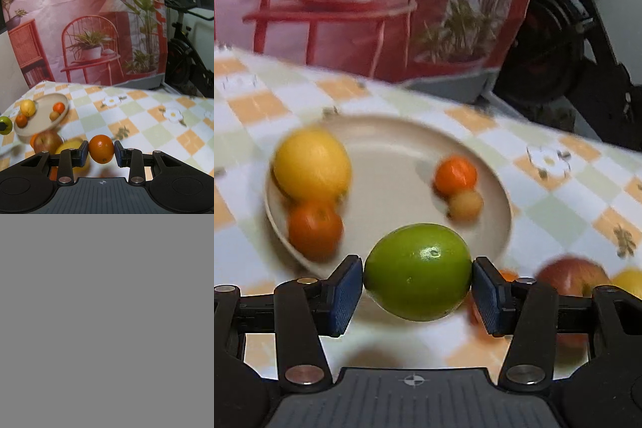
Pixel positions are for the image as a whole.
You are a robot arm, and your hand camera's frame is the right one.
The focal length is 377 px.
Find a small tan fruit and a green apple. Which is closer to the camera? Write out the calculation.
Small tan fruit: pixel (465, 205), depth ≈ 30.1 cm
Green apple: pixel (418, 271), depth ≈ 14.0 cm
Comparison: 14.0 < 30.1
Answer: green apple
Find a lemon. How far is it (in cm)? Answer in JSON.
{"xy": [312, 165], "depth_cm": 25.6}
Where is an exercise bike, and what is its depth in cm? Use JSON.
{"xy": [606, 84], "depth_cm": 117.9}
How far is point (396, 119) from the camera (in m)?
0.363
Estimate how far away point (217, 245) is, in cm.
24.1
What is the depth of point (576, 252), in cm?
32.3
